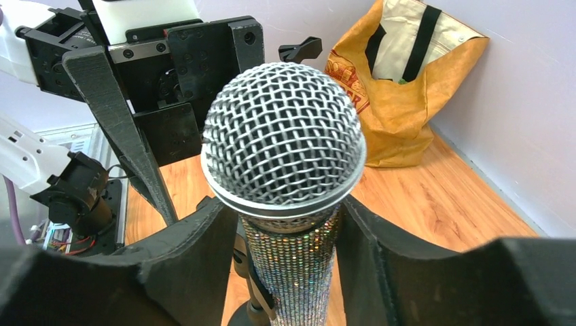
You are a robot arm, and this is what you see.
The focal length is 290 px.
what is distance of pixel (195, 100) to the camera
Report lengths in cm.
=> The distance from the camera to pixel (195, 100) is 21 centimeters.
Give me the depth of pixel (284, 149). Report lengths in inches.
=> Measured from the camera, pixel (284, 149) is 3 inches away.
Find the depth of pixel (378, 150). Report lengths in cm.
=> The distance from the camera to pixel (378, 150) is 59 centimeters.
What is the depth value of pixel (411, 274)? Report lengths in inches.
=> The z-distance from the camera to pixel (411, 274) is 2 inches.
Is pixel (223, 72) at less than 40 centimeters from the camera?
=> Yes
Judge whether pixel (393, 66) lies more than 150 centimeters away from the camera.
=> No
